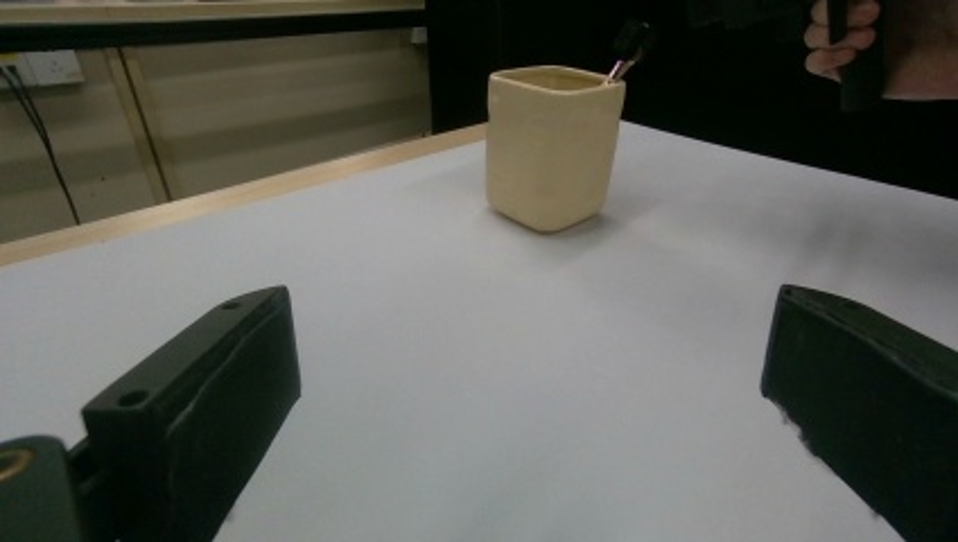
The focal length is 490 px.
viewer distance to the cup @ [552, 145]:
34cm
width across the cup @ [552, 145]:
10cm
